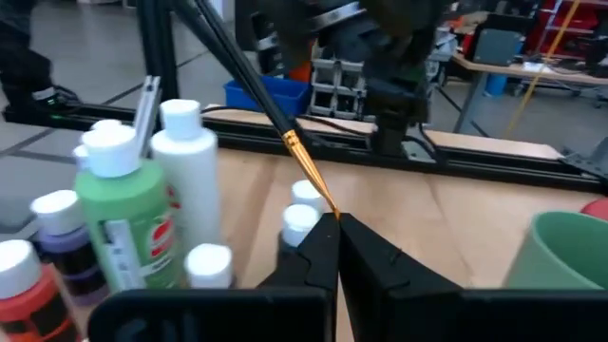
How far off is the spot at pixel (99, 152) from whoever took this picture?
That's 0.171 m.
How much farther into the scene does the spot at pixel (446, 42) lie than the spot at pixel (550, 260)?
Approximately 1.586 m.
Camera distance of the spot at pixel (180, 120)?
Looks like 0.222 m.
What's the camera depth reading for the spot at pixel (373, 288)?
Close to 0.065 m.
Please estimate how far the spot at pixel (550, 260) lies from the spot at pixel (99, 152).
~0.278 m
between the spot at pixel (152, 264) and the spot at pixel (280, 174) which is further from camera
The spot at pixel (280, 174) sits farther back.
